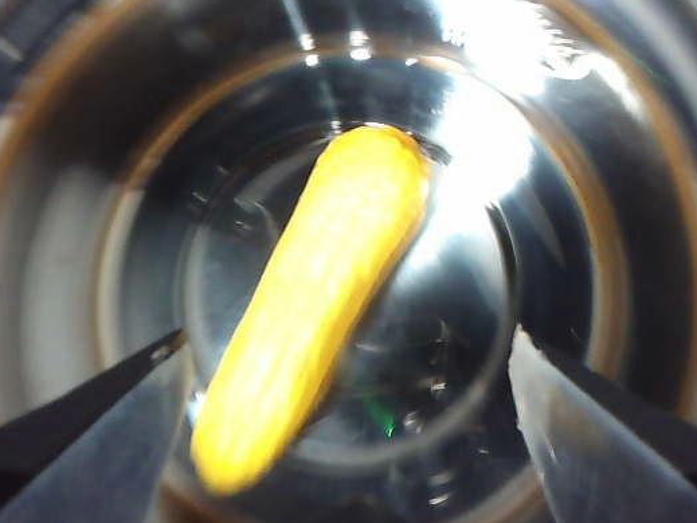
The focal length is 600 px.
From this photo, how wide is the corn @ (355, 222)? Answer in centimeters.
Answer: around 3.5 centimeters
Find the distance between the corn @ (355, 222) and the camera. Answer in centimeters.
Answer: around 19.4 centimeters
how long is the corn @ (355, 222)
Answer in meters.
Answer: around 0.131 meters
